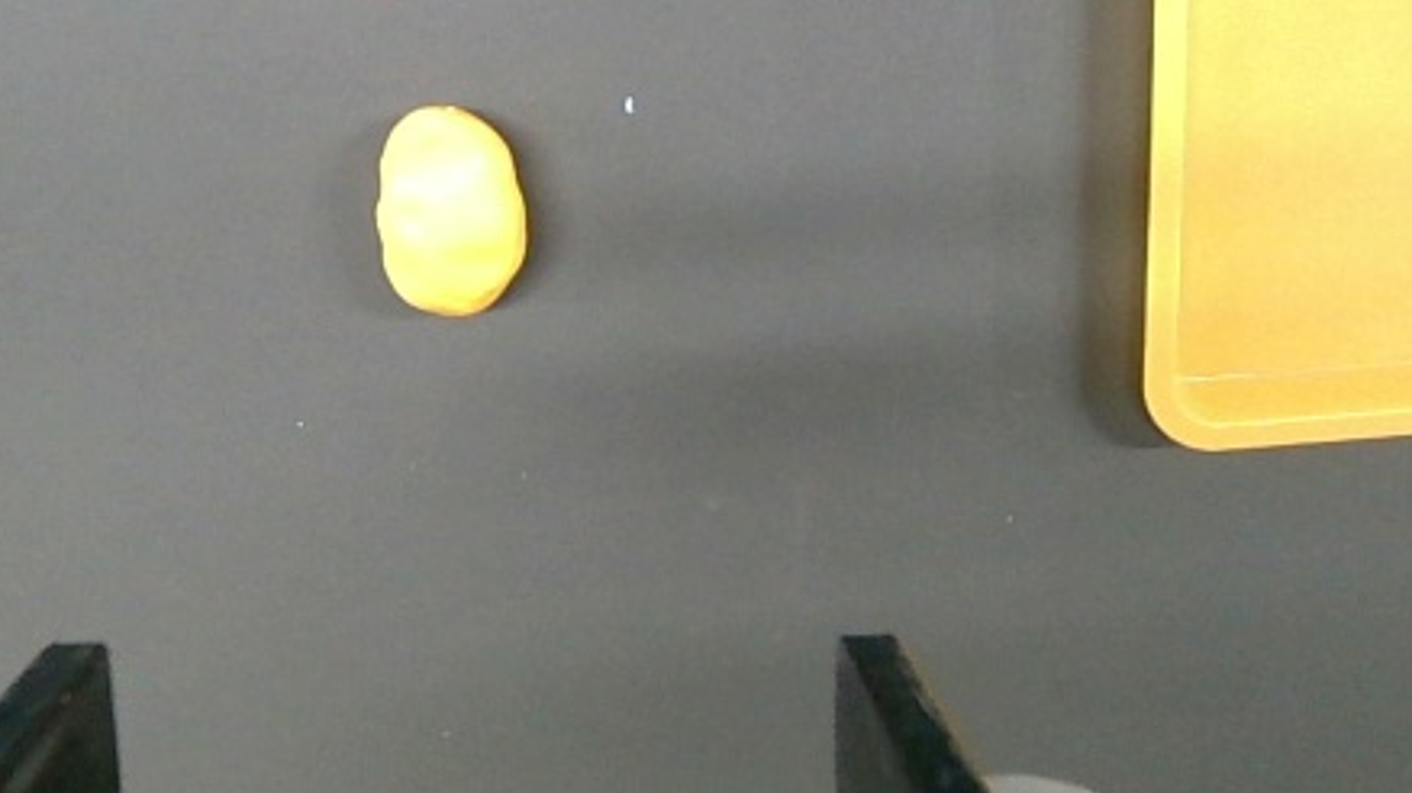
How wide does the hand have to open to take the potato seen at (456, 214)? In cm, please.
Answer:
6.7
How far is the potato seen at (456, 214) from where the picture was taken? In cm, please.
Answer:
53.1
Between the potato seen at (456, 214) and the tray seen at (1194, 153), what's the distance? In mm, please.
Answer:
339
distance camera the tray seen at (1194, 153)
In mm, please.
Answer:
570
